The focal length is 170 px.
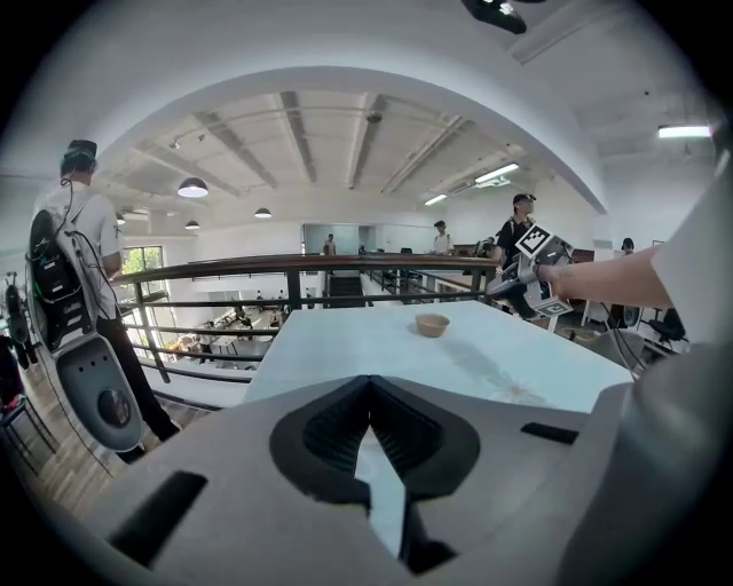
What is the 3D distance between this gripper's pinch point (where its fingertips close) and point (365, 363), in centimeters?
31.5

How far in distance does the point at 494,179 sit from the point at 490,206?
4.607 feet

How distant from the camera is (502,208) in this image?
3669mm

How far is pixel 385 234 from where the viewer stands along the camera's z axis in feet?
18.70

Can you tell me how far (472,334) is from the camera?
0.53 m

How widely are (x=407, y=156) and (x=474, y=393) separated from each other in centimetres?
494.2

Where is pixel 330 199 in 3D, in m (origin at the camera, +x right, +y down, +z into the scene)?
(-1.114, -3.146, 5.364)

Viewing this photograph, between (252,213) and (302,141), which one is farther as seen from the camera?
(252,213)

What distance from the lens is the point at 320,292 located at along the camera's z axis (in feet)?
14.36

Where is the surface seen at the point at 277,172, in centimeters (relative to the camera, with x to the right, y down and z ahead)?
(-264.1, -373.2, 438.3)

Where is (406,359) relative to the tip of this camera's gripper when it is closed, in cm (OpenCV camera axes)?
(9.9, 11.6, 30.5)

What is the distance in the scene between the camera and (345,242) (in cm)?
572.3

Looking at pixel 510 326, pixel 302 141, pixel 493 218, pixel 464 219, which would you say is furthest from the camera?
pixel 464 219

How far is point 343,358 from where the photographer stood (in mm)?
417

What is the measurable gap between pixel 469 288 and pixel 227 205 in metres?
7.26

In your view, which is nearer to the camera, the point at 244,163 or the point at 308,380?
the point at 308,380

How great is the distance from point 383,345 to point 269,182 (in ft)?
20.86

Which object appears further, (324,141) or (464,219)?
(464,219)

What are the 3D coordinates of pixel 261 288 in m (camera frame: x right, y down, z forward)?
(-3.637, -0.146, 5.681)

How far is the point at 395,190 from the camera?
533.0 centimetres

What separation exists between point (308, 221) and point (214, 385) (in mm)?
5545

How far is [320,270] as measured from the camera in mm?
867

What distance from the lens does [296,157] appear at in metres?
3.60

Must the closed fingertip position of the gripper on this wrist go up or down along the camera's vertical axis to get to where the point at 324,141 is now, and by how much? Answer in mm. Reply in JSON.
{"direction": "up", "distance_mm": 3649}

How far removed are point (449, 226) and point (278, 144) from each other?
5848mm

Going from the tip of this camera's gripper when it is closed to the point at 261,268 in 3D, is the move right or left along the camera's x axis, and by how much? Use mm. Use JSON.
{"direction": "left", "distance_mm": 523}

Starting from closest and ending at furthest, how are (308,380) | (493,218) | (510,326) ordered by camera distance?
1. (308,380)
2. (510,326)
3. (493,218)
